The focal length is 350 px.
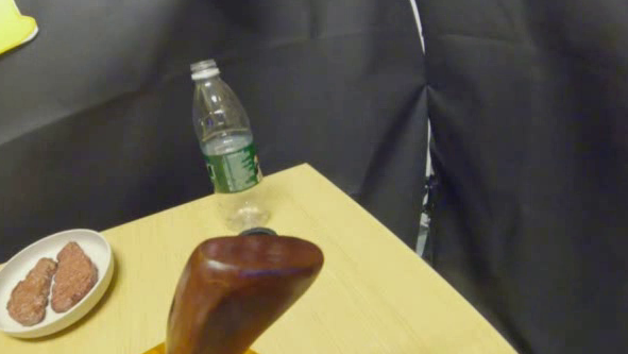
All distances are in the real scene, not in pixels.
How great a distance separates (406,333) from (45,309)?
390mm

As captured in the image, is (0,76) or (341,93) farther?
(341,93)

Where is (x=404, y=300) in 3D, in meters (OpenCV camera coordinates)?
(0.088, 0.117, 0.281)

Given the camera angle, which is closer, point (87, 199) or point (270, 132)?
point (87, 199)

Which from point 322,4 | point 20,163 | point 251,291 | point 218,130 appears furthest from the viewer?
point 322,4

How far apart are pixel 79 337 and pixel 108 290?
78mm

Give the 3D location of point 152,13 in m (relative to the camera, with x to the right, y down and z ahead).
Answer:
(-0.237, -0.320, 0.463)

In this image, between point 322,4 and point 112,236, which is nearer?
point 112,236

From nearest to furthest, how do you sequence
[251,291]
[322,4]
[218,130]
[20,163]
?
[251,291]
[218,130]
[20,163]
[322,4]

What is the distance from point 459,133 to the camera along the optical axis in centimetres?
72.8

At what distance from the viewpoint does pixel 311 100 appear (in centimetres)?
64.6

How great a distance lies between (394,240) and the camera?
355 millimetres

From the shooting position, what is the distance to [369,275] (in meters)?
0.314

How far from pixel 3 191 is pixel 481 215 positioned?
993 millimetres

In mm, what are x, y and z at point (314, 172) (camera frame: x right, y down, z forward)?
(1, -7, 520)

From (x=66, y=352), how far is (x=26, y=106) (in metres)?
0.445

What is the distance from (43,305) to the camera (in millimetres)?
276

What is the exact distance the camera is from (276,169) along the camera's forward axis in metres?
0.653

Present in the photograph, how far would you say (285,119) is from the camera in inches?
24.86

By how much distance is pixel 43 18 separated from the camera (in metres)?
0.375

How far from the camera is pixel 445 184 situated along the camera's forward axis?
0.828 meters

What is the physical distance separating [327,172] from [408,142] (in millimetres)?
234

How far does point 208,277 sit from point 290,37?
0.615 meters
